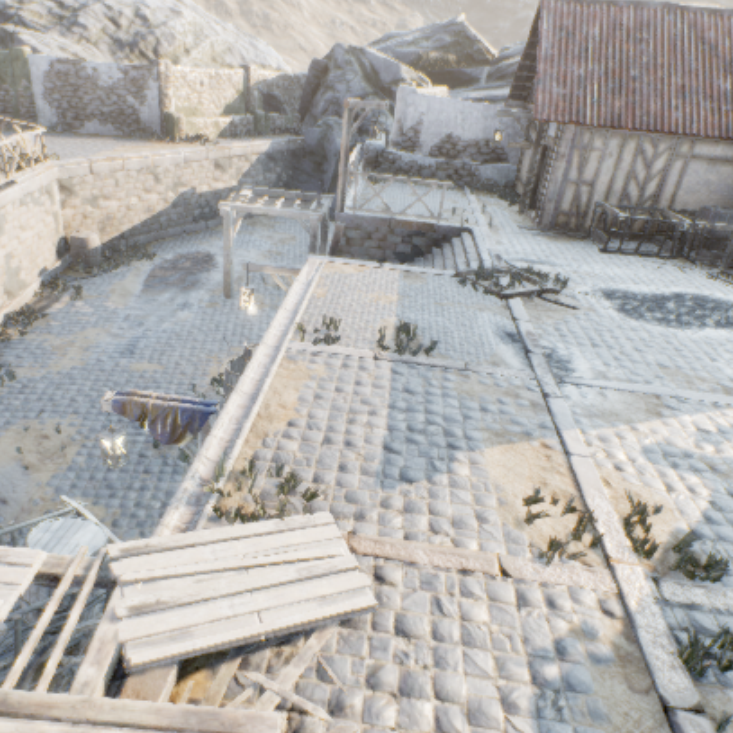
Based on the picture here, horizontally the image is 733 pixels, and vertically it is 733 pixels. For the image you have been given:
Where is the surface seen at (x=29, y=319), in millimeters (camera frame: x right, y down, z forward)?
(-9490, -1289, 15770)

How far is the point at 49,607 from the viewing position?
13.6ft

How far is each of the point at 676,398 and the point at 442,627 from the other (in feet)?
19.6

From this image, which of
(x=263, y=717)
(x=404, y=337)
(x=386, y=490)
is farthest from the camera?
(x=404, y=337)

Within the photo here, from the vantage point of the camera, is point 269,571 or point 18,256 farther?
point 18,256

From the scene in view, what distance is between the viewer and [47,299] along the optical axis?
17595mm

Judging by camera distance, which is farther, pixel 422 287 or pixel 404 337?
pixel 422 287

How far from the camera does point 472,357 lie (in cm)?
946

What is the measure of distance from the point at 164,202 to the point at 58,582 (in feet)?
72.3

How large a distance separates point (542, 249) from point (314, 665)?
13.8 meters

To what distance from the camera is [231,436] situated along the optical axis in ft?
22.0

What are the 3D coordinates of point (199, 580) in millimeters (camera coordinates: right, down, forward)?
(-1385, 1772, 4596)

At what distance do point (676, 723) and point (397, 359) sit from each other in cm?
582

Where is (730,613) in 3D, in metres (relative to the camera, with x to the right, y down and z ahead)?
(3.22, 2.21, 5.22)

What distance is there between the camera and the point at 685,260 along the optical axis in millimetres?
16300

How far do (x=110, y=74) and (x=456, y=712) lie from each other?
2912 centimetres

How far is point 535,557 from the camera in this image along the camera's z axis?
18.2 ft

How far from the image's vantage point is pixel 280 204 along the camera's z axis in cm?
1845

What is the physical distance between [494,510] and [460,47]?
36900 millimetres

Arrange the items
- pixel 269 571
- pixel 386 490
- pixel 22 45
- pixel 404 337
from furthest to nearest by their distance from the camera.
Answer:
1. pixel 22 45
2. pixel 404 337
3. pixel 386 490
4. pixel 269 571

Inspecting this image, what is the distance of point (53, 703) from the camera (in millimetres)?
3473

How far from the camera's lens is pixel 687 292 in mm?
13668

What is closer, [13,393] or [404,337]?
[404,337]
